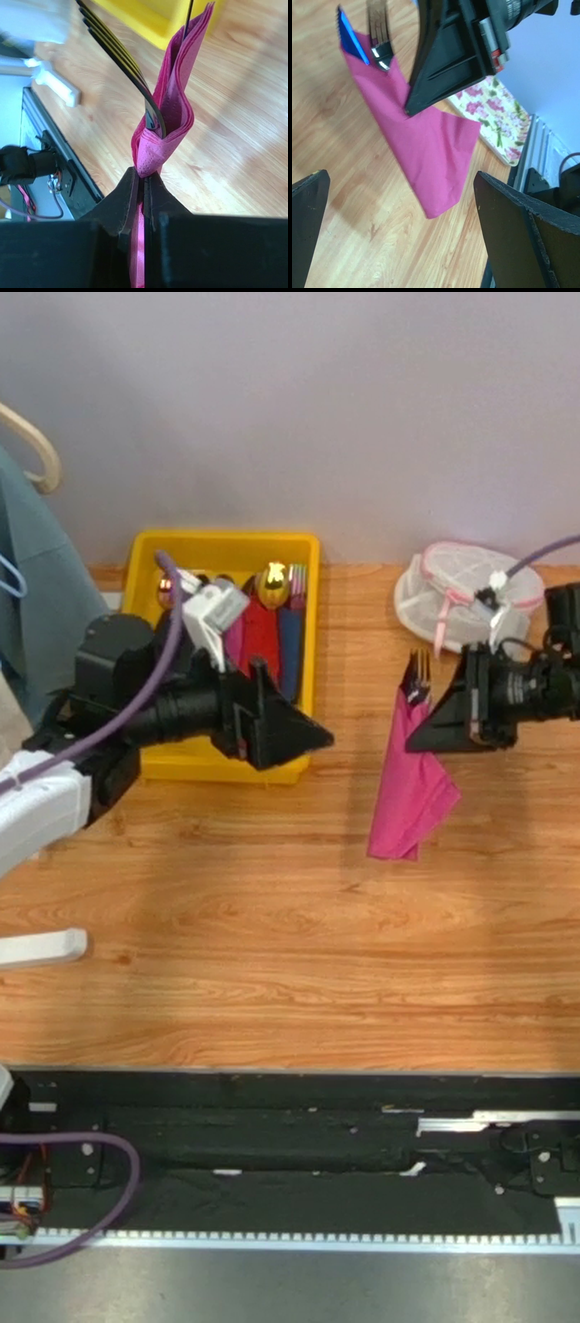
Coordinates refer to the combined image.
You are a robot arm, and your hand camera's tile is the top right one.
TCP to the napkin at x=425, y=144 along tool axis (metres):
0.087
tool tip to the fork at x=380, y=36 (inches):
5.6
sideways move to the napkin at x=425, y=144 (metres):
0.023 right
